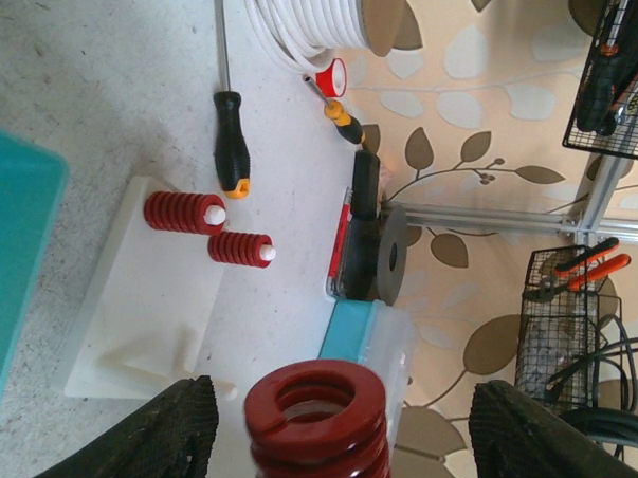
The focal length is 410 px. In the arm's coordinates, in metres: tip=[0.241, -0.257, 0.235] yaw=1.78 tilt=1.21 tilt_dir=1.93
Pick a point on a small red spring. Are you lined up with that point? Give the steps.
Small red spring: at (180, 212)
Spot straight below the gripper: (348, 403)
Error right in the image: about 0.150 m, after correcting for the viewing angle (in raw pixels, the point is left of the landing spot)
Error up in the image: about 0.006 m
Image right, in the arm's axes = (cos(yaw), sin(yaw)) = (cos(1.78), sin(1.78)) = (-0.208, 0.978)
Image up, in the arm's axes = (-sin(yaw), cos(yaw)) = (-0.978, -0.208)
Move = error right * image right + error up * image up = 0.150 * (-0.208, 0.978) + 0.006 * (-0.978, -0.208) = (-0.037, 0.145) m
New position = tip + move = (0.241, -0.257) + (-0.037, 0.145) = (0.204, -0.112) m
Length of the move = sqrt((-0.037)^2 + 0.145^2) = 0.150 m
Lined up (within 0.02 m)? 0.150 >= 0.02, so no
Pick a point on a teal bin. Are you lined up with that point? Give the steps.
Teal bin: at (34, 175)
Spot straight below the gripper: (348, 403)
Error right in the image: about 0.052 m, after correcting for the viewing angle (in raw pixels, the point is left of the landing spot)
Error up in the image: about 0.043 m
Image right, in the arm's axes = (cos(yaw), sin(yaw)) = (cos(1.78), sin(1.78)) = (-0.208, 0.978)
Image up, in the arm's axes = (-sin(yaw), cos(yaw)) = (-0.978, -0.208)
Move = error right * image right + error up * image up = 0.052 * (-0.208, 0.978) + 0.043 * (-0.978, -0.208) = (-0.053, 0.042) m
New position = tip + move = (0.241, -0.257) + (-0.053, 0.042) = (0.188, -0.215) m
Length of the move = sqrt((-0.053)^2 + 0.042^2) = 0.068 m
Lined up (within 0.02 m)? 0.068 >= 0.02, so no
